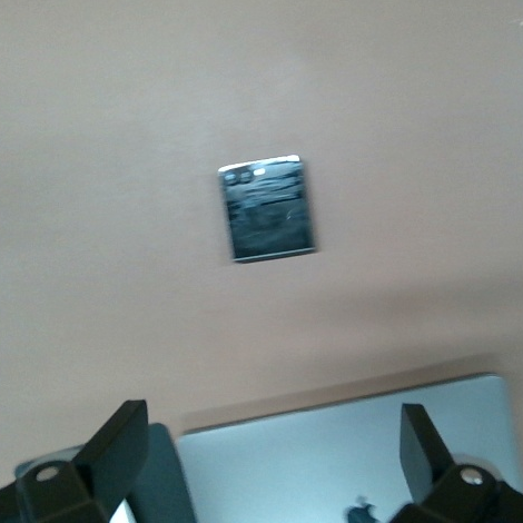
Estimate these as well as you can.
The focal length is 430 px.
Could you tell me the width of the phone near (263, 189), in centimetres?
7.2 centimetres

